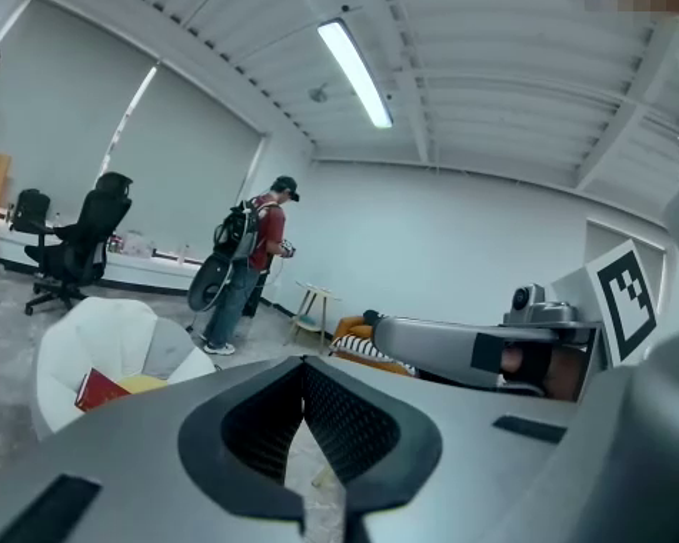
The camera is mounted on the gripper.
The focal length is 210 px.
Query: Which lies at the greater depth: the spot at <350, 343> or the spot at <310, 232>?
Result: The spot at <310, 232>.
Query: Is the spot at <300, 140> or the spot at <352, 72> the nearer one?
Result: The spot at <352, 72>.
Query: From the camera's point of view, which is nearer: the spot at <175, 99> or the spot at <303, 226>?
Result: The spot at <175, 99>.
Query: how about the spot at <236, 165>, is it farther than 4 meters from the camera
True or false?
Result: False.
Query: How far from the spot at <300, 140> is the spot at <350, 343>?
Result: 3.06 meters.
